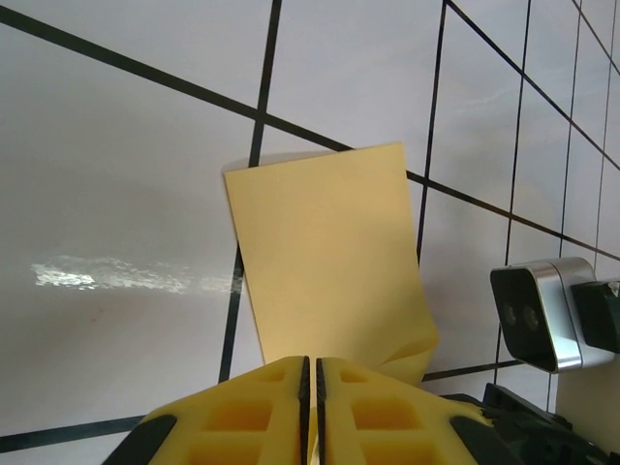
Input: From where this photo was taken, how far away is the folded yellow sheet at (329, 252), in m? Leave out the unit.
Output: 0.155
Input: pixel (263, 120) or pixel (402, 346) nearer to camera
Output: pixel (263, 120)
Input: Pixel (587, 449) and pixel (468, 18): how much farther off is the second one, in m? Leave out the unit.
Output: 0.087
Input: In the actual world, the folded yellow sheet at (329, 252) is how far from pixel (213, 22), in m? Leave out the unit.
Output: 0.091
Input: distance camera pixel (496, 86)
In m, please. Leave out the unit.
Output: 0.240
Input: Looking at this photo, is pixel (213, 22) farther from the camera than pixel (541, 374)? (yes/no)
Output: no
Input: Between pixel (496, 86) and pixel (587, 449), how far is it, in m? Leave out the unit.
Output: 0.202
